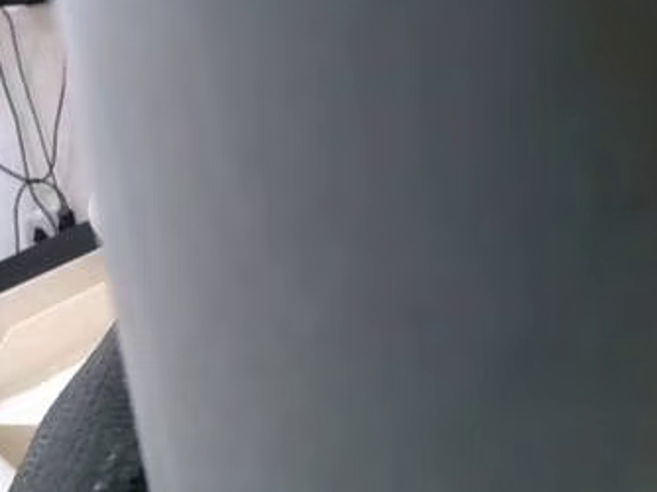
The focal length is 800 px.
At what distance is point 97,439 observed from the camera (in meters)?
0.073

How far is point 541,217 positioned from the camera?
47 millimetres

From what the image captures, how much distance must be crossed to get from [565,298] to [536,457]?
1.2 cm

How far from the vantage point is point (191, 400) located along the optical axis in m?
0.060

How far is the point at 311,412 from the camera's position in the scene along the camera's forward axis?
5.6cm

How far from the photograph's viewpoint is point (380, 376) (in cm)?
5.4

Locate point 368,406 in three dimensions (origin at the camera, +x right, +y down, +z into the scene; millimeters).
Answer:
(3, 11, 55)

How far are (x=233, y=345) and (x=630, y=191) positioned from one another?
0.091ft

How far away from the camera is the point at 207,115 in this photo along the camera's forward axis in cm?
4.9

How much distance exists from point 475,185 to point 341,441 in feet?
0.070

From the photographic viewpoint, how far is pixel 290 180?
0.160 feet

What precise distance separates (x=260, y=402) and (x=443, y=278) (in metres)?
0.017

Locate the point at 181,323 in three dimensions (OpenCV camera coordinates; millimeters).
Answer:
(-10, 5, 58)

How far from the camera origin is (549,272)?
0.048 m

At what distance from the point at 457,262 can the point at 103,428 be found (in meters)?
0.040

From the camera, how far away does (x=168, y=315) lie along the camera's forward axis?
0.191 feet

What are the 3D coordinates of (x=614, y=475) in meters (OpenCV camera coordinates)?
(0.019, 0.015, 0.056)
